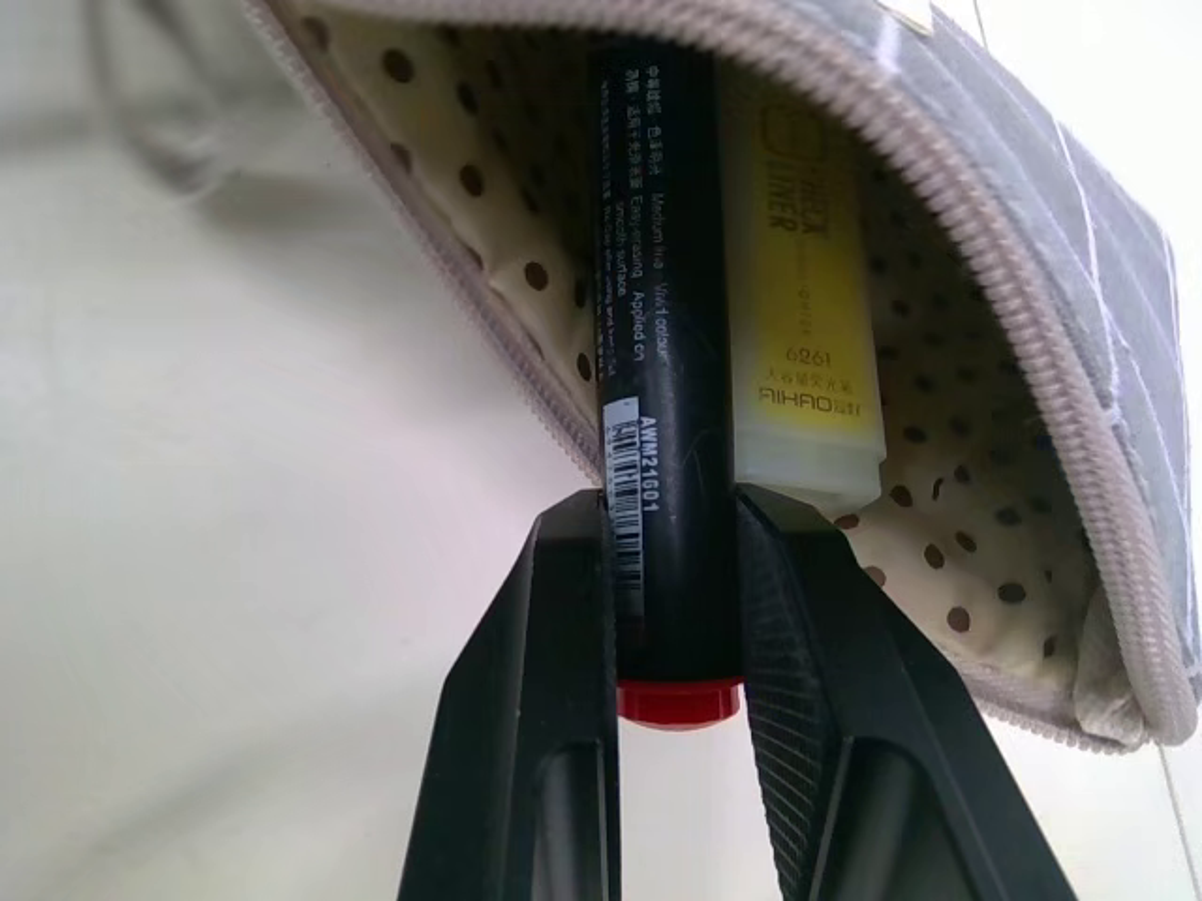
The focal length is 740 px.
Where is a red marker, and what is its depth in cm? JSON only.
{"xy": [658, 357], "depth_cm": 9.3}
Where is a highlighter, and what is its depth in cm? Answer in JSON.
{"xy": [802, 301], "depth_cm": 10.4}
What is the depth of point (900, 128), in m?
0.062
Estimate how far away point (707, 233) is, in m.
0.096
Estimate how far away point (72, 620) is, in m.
0.112
